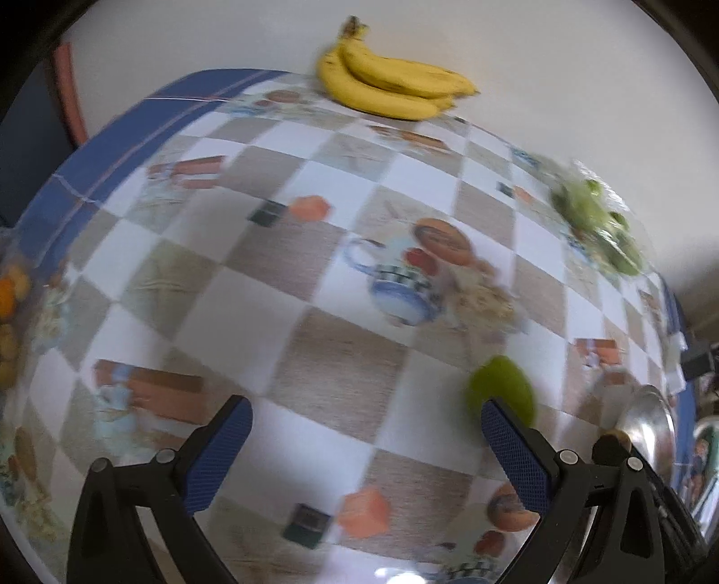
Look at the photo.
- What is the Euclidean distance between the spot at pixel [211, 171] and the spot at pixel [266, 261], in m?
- 0.120 metres
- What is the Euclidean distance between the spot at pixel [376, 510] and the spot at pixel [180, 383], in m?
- 0.130 metres
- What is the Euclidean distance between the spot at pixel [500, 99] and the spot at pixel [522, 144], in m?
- 0.082 metres
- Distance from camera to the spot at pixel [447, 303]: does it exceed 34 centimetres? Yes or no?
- no
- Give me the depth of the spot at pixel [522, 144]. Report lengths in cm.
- 32.0 centimetres
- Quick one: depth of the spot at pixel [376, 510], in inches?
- 4.8 inches
